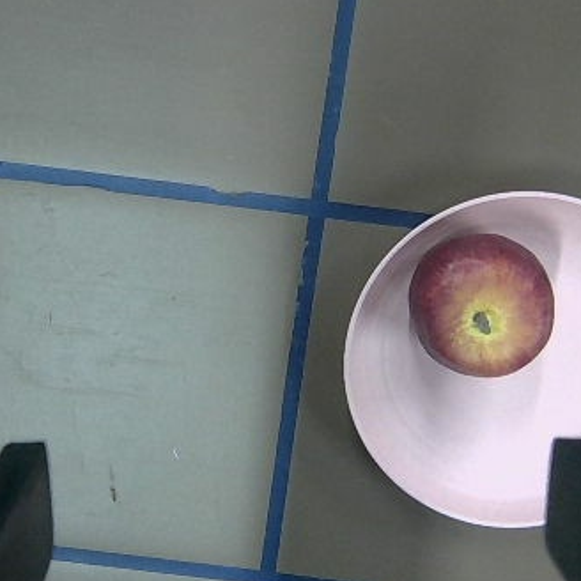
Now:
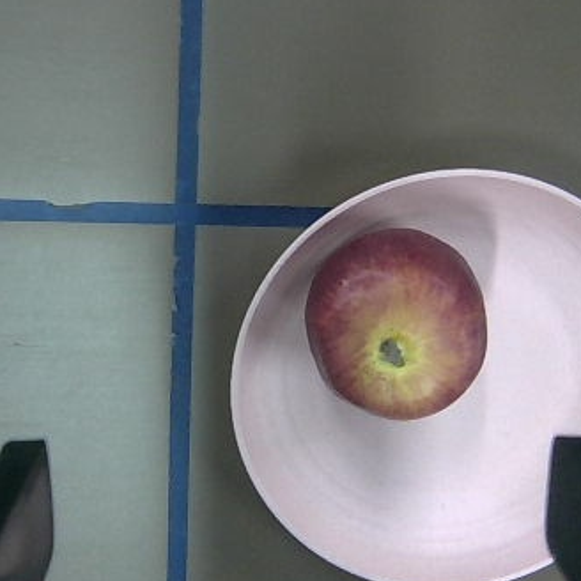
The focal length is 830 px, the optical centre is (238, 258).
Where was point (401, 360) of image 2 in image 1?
[488, 329]
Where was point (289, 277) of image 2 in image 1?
[397, 264]
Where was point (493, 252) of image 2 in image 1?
[557, 261]
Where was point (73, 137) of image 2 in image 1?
[239, 140]
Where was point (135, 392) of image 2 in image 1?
[261, 346]
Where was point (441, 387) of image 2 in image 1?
[518, 351]
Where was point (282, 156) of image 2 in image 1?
[399, 171]
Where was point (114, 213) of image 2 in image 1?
[263, 202]
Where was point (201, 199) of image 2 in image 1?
[331, 198]
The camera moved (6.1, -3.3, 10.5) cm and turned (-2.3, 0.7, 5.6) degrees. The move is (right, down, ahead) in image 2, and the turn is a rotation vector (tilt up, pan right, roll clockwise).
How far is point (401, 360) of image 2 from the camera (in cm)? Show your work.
Same point in image 1: (488, 329)
Lens distortion: small
Without the rotation = (488, 329) rotated by (2.3, -0.7, -5.6) degrees = (481, 271)
Shift in y = 271 − 360 = -89 px
Pixels from centre = 271 − 258 = 13 px
Depth = (focal length × move down − pixels from centre × move ahead) ÷ shift = (830 × (-3.3) − 13 × 10.5) ÷ (-89) = (-2739 − 136.5) ÷ (-89) = -2875.5 ÷ (-89) = 32.3 cm
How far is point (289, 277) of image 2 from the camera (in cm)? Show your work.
Same point in image 1: (397, 264)
Lens distortion: small
Without the rotation = (397, 264) rotated by (2.3, -0.7, -5.6) degrees = (385, 216)
Shift in x = 385 − 289 = 96 px
Pixels from centre = 385 − 238 = 147 px
Depth = (focal length × move right − pixels from centre × move ahead) ÷ shift = (830 × 6.1 − 147 × 10.5) ÷ 96 = (5063 − 1543.5) ÷ 96 = 3519.5 ÷ 96 = 36.7 cm
